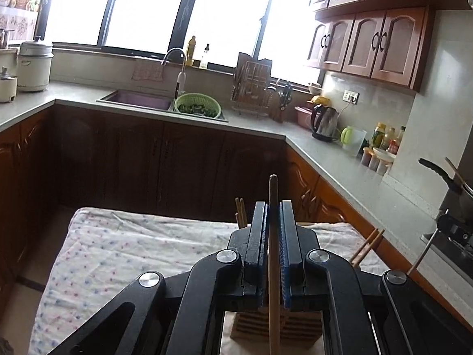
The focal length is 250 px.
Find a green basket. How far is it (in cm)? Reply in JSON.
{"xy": [186, 99], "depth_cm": 157.2}
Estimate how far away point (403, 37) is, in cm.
103.3
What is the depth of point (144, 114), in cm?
122.2
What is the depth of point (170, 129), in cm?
129.6
